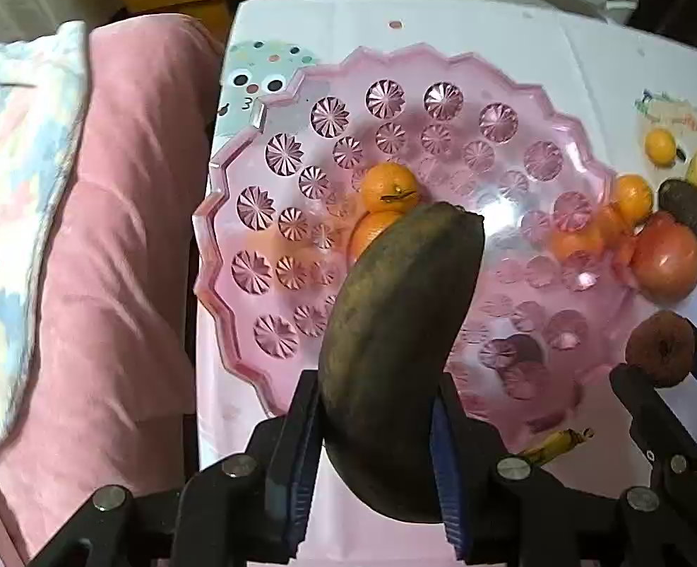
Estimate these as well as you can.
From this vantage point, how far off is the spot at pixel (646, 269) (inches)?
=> Roughly 10.3 inches from the viewpoint.
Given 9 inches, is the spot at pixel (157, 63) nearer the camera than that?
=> No
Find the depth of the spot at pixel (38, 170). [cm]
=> About 46.0 centimeters from the camera.
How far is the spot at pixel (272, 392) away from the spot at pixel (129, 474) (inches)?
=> Best guess: 13.8 inches.
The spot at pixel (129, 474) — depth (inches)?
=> The camera is 17.2 inches from the spot at pixel (129, 474).
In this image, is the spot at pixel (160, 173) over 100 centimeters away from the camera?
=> No
